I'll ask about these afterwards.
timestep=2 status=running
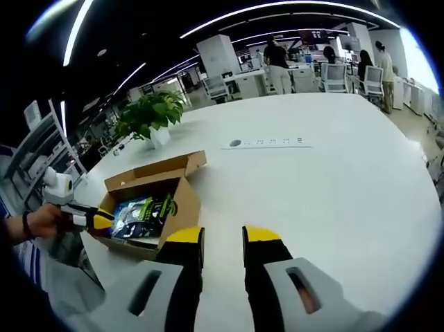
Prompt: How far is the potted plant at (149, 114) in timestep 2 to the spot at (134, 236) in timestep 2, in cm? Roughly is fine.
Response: 56

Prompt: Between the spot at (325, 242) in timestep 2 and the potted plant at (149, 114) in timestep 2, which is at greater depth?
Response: potted plant at (149, 114) in timestep 2

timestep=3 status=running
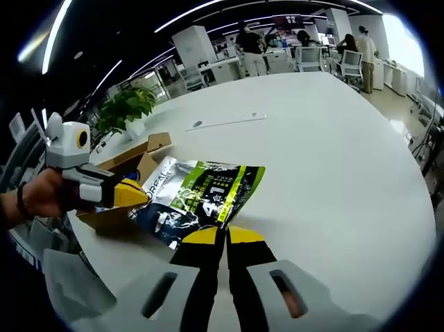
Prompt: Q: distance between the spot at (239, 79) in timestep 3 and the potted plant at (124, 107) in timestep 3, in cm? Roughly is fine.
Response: 297

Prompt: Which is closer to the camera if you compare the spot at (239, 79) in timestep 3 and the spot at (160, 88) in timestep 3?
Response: spot at (239, 79) in timestep 3

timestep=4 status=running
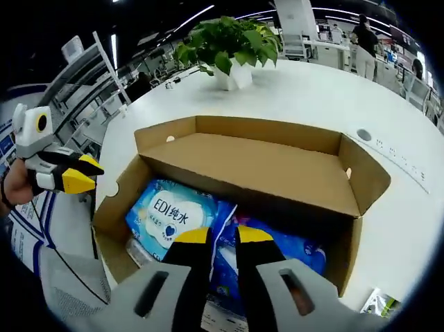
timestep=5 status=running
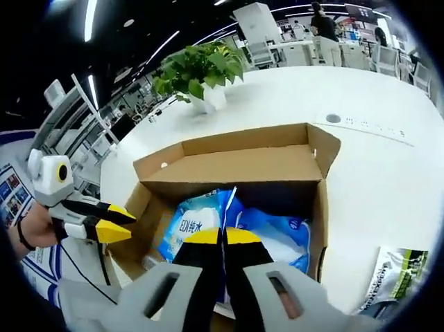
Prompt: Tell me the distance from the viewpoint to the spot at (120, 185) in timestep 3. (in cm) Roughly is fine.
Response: 15

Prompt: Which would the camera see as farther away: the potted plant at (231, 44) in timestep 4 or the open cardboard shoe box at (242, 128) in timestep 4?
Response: potted plant

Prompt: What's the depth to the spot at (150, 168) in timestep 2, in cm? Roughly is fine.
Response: 47

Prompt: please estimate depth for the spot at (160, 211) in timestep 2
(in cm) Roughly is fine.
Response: 25

